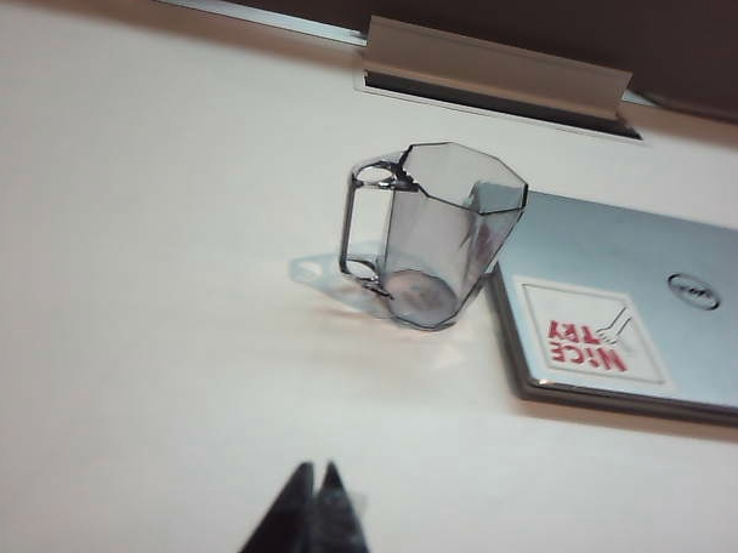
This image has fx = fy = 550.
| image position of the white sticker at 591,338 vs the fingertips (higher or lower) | Higher |
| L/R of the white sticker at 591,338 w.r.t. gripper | Right |
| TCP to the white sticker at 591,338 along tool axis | 232 millimeters |
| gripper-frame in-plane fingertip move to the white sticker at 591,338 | Right 152 millimeters, then down 141 millimeters |
